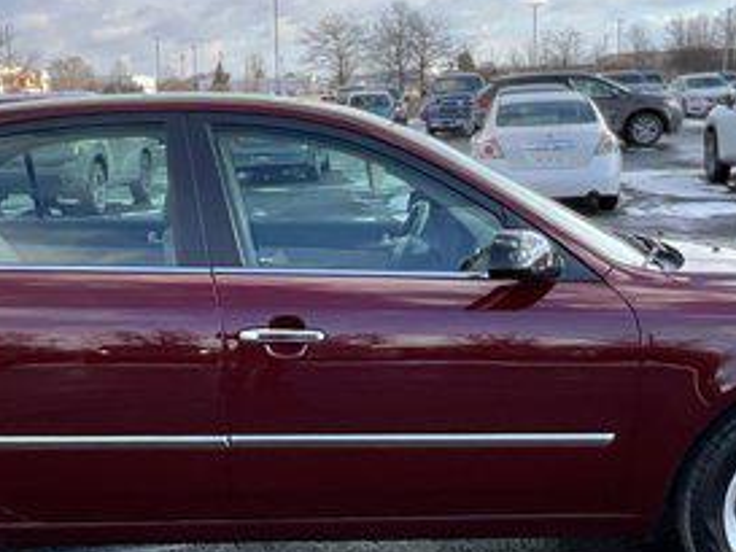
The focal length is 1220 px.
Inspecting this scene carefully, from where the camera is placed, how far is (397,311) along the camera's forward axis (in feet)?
11.6

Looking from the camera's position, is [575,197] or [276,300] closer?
[276,300]

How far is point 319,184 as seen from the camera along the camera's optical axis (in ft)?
12.3

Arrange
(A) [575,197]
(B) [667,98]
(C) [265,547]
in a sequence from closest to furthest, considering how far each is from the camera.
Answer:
(C) [265,547]
(A) [575,197]
(B) [667,98]

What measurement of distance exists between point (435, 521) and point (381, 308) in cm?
68

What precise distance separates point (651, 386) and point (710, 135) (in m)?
16.6

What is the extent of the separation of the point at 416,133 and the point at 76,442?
1.45m

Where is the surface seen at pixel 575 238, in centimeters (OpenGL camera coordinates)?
(62, 11, -376)

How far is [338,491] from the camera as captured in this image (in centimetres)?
359

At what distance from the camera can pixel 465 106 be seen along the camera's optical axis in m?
35.2

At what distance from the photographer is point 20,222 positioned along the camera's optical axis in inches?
144

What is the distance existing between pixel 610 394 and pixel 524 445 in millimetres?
290

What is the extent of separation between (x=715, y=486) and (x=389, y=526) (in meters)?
0.99

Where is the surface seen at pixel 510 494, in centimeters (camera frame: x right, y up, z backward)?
(43, -66, -367)

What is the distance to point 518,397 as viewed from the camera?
3.58 meters

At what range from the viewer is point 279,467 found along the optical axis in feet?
11.6

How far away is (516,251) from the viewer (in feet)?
11.5

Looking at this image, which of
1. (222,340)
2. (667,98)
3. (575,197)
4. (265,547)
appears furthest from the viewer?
(667,98)

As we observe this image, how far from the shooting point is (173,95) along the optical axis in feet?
12.4

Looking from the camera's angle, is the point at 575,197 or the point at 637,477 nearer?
the point at 637,477

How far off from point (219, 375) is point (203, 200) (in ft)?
1.76

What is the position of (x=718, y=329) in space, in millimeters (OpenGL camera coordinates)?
(1019, -163, -3665)

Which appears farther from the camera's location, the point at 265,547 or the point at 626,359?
the point at 265,547
